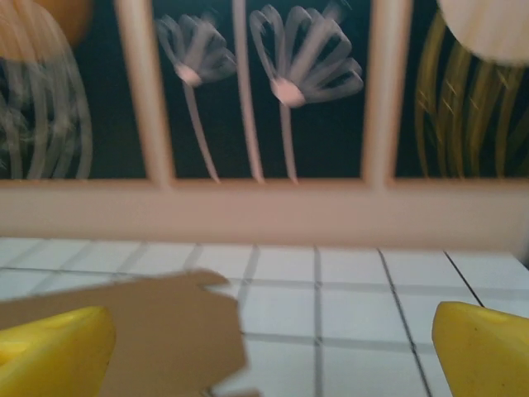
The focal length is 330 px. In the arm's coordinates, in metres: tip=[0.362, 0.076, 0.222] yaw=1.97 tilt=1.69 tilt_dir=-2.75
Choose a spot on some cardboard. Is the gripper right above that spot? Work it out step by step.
Cardboard: pixel (178, 342)
Going straight down, the gripper lands: below the picture
Gap right in the picture ≈ -0.109 m
Gap up in the picture ≈ 0.213 m
Picture right, in the arm's axes = (cos(yaw), sin(yaw)) = (cos(1.97), sin(1.97)) = (-0.389, 0.921)
Picture up, in the arm's axes = (-sin(yaw), cos(yaw)) = (-0.921, -0.389)
Move = gap right * picture right + gap up * picture up = -0.109 * (-0.389, 0.921) + 0.213 * (-0.921, -0.389) = (-0.154, -0.183) m
Target = tip + move = (0.362, 0.076) + (-0.154, -0.183) = (0.208, -0.107) m
Distance to move = sqrt((-0.154)^2 + (-0.183)^2) = 0.239 m
Lined up (within 0.02 m)? 0.239 >= 0.02, so no
